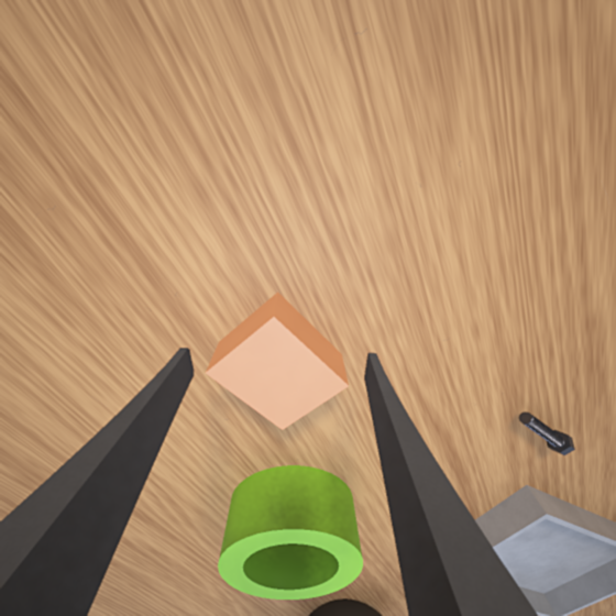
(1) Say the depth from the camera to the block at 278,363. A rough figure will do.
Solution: Approx. 16 cm
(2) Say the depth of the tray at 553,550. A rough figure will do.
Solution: Approx. 32 cm
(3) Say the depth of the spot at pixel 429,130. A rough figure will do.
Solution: Approx. 14 cm
